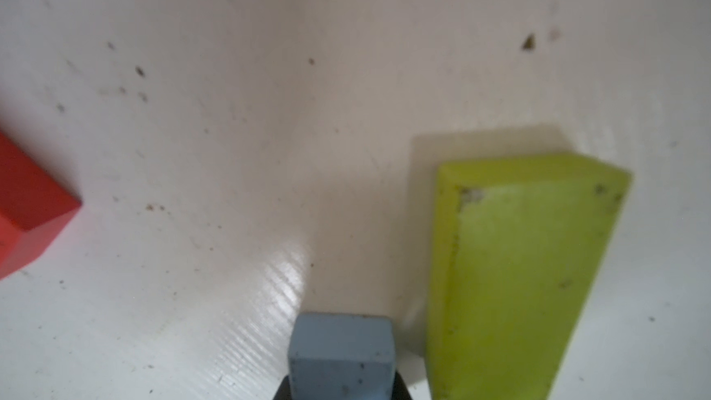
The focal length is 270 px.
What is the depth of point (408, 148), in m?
0.063
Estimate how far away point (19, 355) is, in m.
0.102
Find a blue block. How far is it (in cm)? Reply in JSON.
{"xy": [343, 348], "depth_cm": 7.6}
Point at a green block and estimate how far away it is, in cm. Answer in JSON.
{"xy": [525, 214], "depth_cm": 5.2}
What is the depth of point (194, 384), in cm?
10.5
